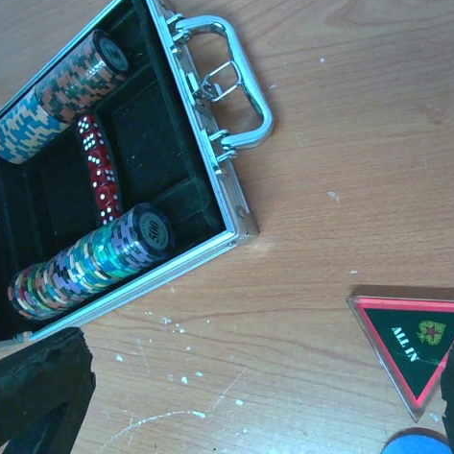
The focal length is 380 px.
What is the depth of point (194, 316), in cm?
26.3
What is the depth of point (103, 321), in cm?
30.3
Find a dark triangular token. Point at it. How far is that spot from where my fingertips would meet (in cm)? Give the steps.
Where the fingertips would meet: at (270, 349), depth: about 9.6 cm
Dark triangular token: at (411, 333), depth: about 19.5 cm
Ahead = object depth - fingertip depth = 19.5 - 9.6 = 9.9 cm
Right of the fingertips: about 7.5 cm
Down from the fingertips: about 2.6 cm
Straight-line distance = sqrt(ahead^2 + right^2 + down^2) = sqrt(9.9^2 + 7.5^2 + 2.6^2) = 12.7 cm
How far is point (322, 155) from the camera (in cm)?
22.8
